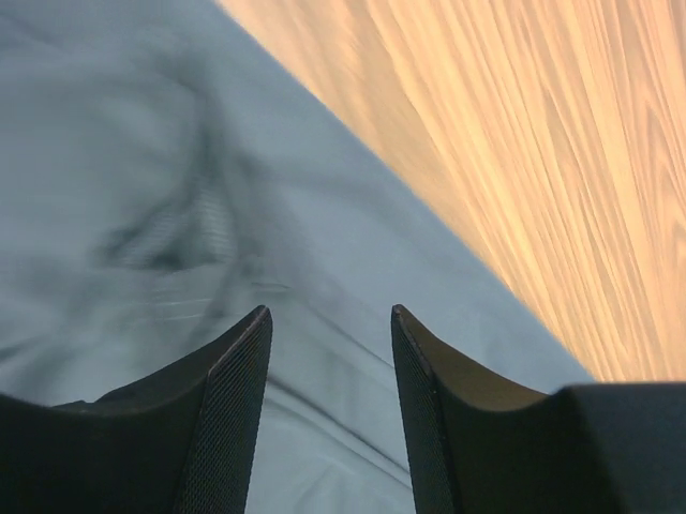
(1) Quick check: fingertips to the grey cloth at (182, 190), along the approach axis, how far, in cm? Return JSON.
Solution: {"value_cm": 6.6}
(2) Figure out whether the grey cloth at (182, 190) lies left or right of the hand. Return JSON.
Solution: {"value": "left"}
